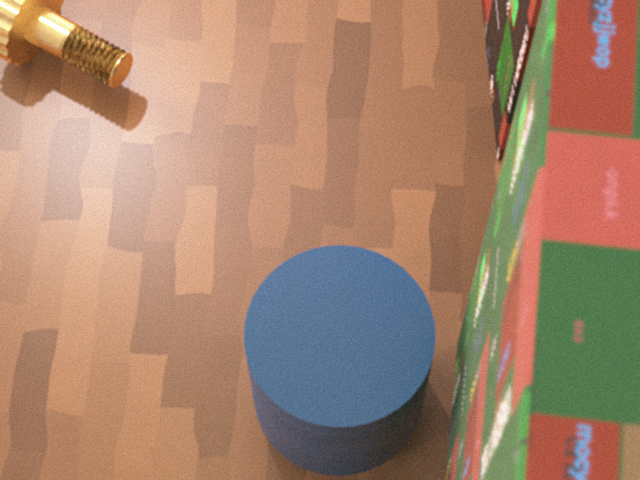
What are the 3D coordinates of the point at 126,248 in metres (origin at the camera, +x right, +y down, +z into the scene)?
(-0.057, 0.003, 0.431)

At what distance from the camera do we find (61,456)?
0.407 meters

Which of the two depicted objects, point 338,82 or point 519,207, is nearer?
point 519,207

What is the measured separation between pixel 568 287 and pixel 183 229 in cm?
23.2

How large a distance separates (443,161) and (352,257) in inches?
3.07

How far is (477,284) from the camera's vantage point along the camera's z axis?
0.351 meters

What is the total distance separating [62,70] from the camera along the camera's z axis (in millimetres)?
455

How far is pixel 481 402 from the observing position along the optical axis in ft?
0.966

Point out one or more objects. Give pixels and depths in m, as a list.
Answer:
- bolt (58, 40): 0.437 m

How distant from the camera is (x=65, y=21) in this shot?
1.441 ft

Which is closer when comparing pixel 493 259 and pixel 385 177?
pixel 493 259

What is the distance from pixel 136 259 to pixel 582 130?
0.745ft

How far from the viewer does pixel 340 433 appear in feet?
1.193

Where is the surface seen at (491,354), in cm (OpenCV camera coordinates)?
(3.3, 2.2, 28.1)

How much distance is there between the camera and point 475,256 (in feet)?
1.410

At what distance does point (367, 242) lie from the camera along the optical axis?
0.432 meters

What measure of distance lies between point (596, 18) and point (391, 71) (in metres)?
0.223

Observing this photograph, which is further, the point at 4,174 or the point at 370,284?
the point at 4,174
